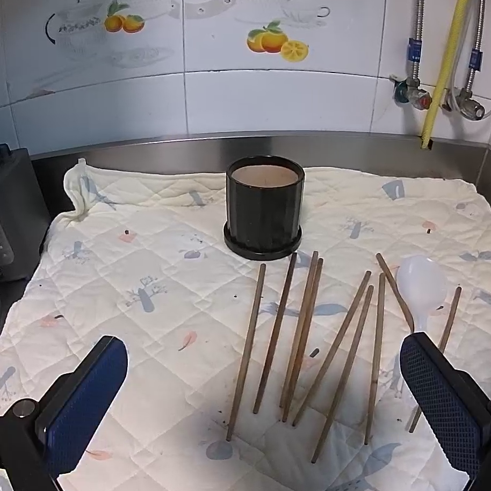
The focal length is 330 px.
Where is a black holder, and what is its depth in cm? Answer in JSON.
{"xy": [262, 200], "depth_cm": 39.7}
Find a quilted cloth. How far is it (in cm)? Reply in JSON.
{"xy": [137, 265], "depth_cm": 43.0}
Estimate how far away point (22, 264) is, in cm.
38.9
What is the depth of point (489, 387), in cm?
27.5
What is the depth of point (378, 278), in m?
0.42
